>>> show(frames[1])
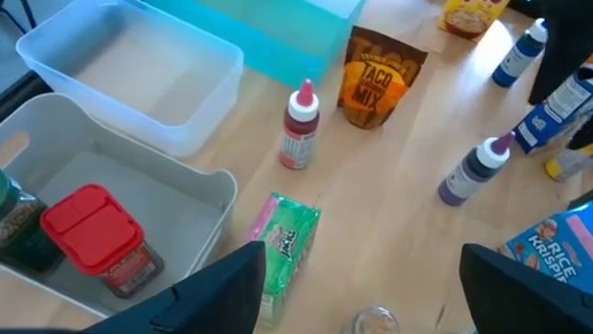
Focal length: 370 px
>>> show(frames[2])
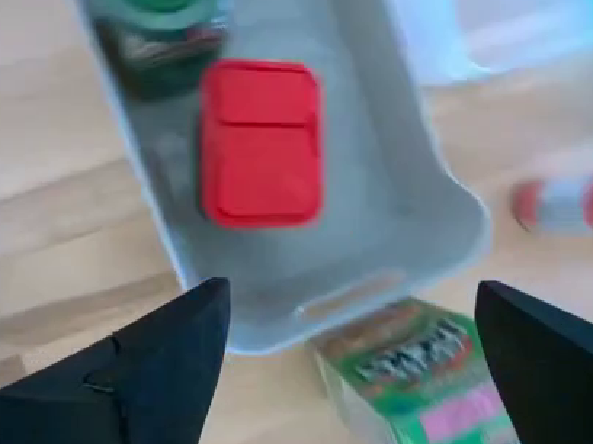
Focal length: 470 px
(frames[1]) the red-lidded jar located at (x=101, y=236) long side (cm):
9.6
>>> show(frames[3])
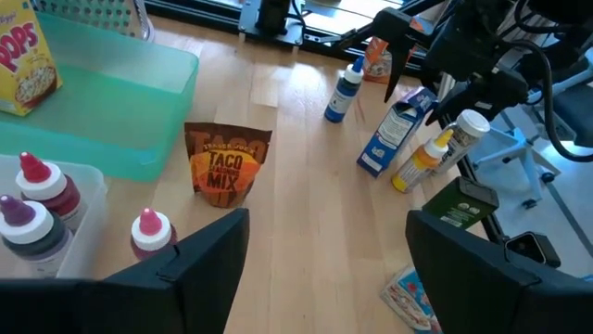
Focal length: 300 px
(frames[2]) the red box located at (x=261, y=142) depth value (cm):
18.4
